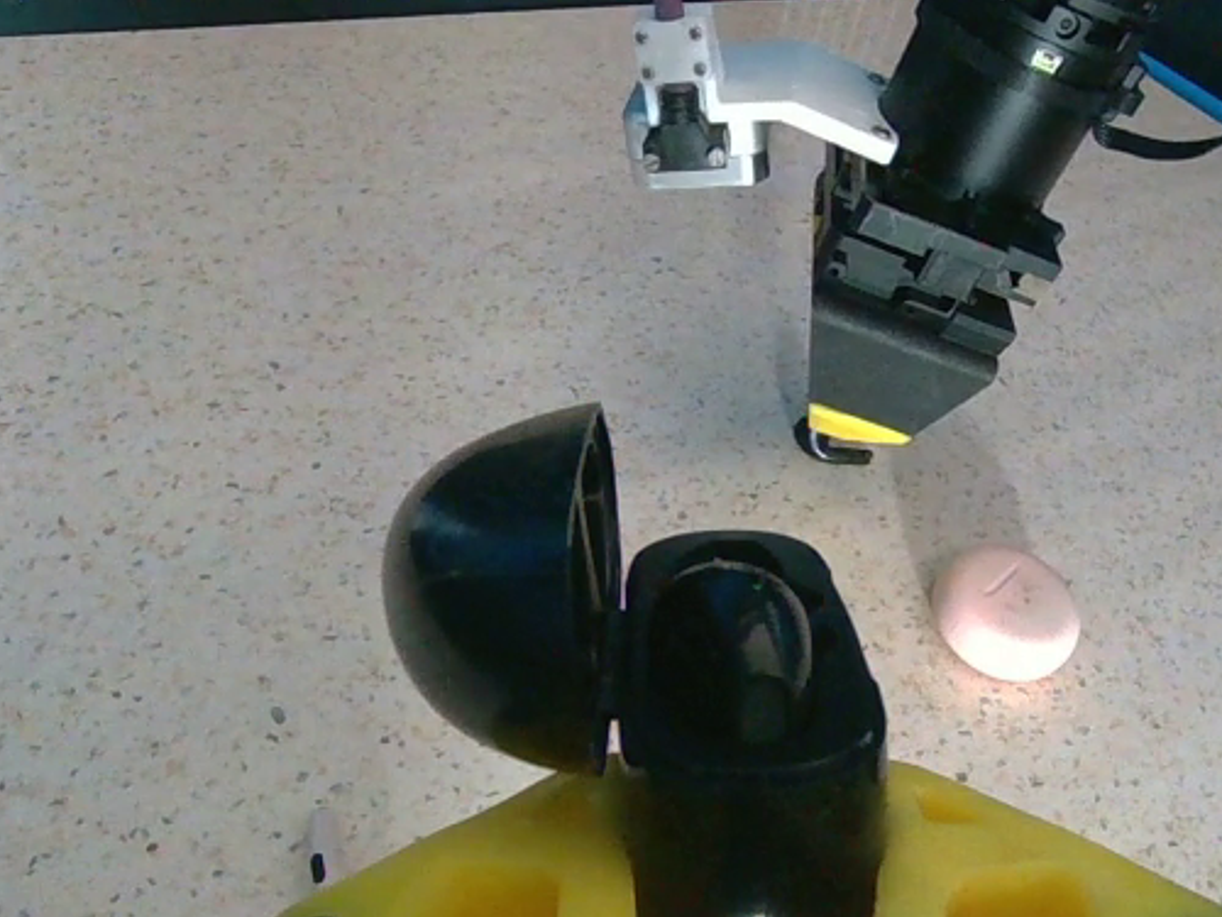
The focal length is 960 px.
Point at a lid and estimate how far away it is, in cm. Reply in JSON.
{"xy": [502, 556], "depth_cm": 6.5}
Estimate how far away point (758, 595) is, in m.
0.068
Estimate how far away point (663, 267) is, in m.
0.432
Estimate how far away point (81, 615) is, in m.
0.265
